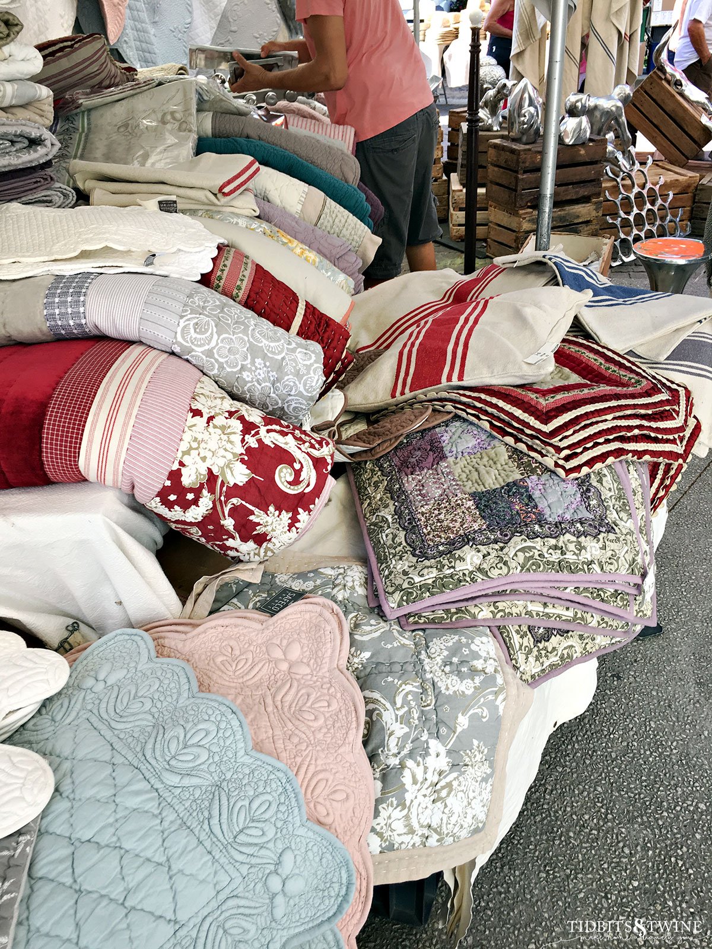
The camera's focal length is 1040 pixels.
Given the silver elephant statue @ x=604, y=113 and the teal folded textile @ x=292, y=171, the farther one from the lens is the silver elephant statue.
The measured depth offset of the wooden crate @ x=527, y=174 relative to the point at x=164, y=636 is 2.16 meters.
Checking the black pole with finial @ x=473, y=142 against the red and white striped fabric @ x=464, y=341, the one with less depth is the red and white striped fabric.
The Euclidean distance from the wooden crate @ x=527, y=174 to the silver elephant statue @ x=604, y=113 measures 0.43 meters.
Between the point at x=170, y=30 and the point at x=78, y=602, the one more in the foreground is the point at x=78, y=602.
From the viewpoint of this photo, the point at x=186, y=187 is 2.28 meters away.
